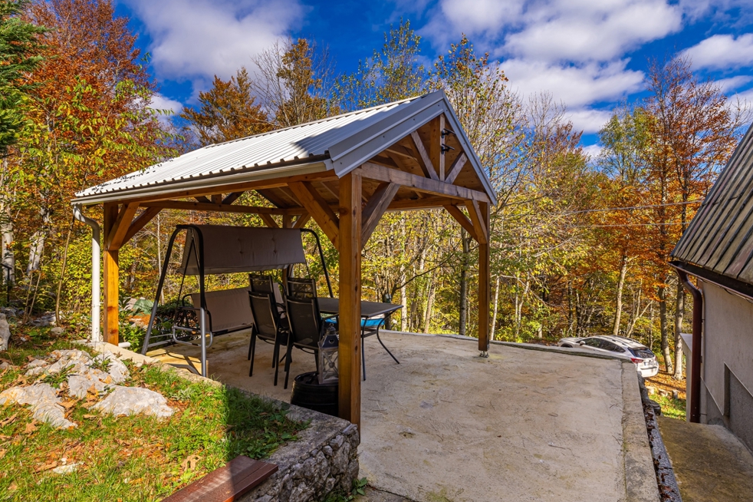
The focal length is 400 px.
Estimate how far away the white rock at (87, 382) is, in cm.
294.3
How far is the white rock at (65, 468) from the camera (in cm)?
201.8
